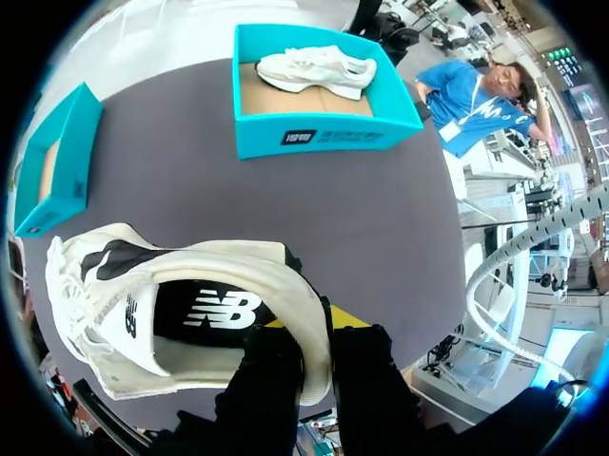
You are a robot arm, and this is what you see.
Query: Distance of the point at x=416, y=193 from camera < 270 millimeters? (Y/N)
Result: N.
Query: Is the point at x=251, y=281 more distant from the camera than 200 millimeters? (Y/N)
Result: N.
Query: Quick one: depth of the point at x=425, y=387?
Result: 1238 millimeters.
